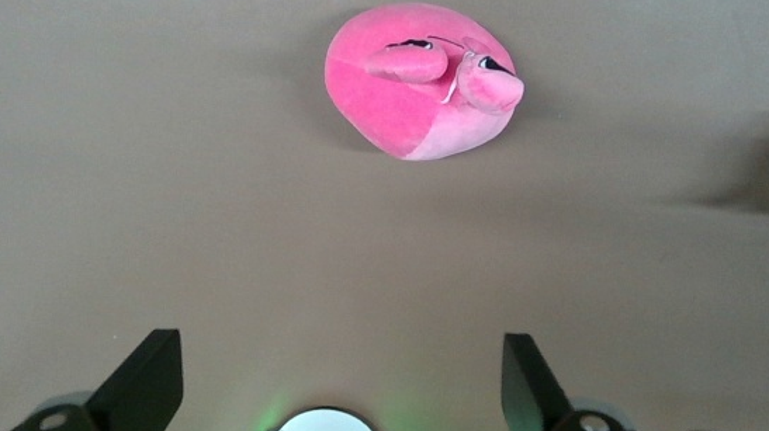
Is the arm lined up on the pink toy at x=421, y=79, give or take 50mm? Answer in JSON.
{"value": false}
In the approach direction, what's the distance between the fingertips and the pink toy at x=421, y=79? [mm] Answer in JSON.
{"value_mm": 261}
